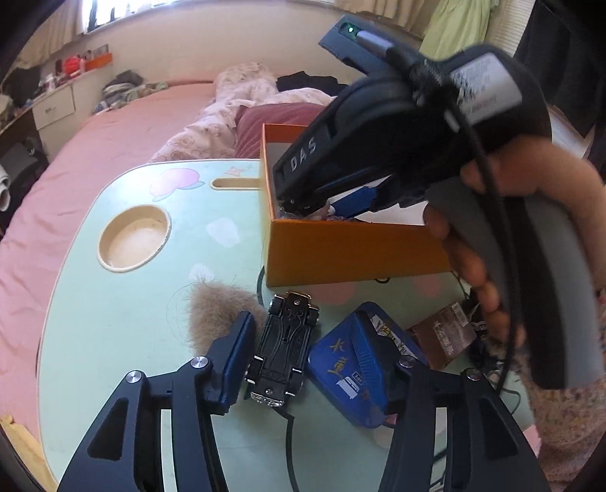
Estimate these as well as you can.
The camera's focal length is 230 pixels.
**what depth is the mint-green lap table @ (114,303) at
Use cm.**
13.7 cm from the camera.

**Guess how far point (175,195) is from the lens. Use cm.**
21.0 cm or so.

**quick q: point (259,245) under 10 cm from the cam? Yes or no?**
no

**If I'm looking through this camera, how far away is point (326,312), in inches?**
Roughly 6.6 in from the viewpoint.

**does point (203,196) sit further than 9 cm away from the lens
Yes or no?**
yes

